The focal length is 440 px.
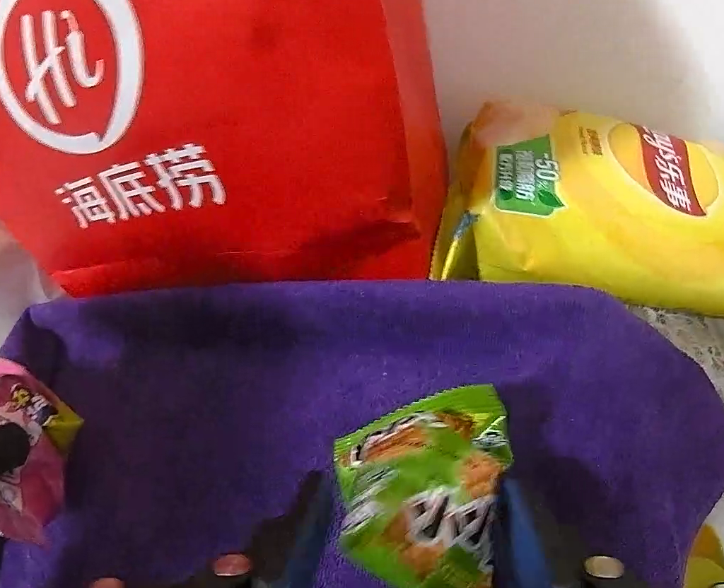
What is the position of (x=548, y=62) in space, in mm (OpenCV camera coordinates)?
(97, -135, 204)

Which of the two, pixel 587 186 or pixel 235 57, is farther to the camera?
pixel 587 186

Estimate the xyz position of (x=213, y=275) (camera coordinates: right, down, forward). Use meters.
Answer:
(-0.065, -0.010, 0.183)

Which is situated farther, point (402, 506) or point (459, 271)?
point (459, 271)

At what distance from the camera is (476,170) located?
176 mm

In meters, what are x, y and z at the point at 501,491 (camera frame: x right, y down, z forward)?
(0.033, 0.047, 0.093)

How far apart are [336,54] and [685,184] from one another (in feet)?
0.525

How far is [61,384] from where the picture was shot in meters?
0.217

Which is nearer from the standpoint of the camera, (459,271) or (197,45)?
(197,45)

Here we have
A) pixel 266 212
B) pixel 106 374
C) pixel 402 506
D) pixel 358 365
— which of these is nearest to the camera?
pixel 402 506

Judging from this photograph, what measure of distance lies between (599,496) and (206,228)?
16.7 cm

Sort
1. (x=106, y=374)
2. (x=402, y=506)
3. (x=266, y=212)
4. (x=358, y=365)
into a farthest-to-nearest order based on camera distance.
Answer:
(x=106, y=374) > (x=358, y=365) > (x=266, y=212) > (x=402, y=506)

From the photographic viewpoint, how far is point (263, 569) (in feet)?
0.220

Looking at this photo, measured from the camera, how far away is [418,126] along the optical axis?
139mm

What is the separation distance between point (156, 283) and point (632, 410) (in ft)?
0.680

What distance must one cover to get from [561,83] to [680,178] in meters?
0.091

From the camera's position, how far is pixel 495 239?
0.159 metres

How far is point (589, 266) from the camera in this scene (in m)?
0.150

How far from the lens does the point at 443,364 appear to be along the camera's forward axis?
0.522ft

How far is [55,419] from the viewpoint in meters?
0.160

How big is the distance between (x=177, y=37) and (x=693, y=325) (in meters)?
0.225

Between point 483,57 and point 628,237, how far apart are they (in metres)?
0.132

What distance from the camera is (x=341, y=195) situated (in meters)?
0.140
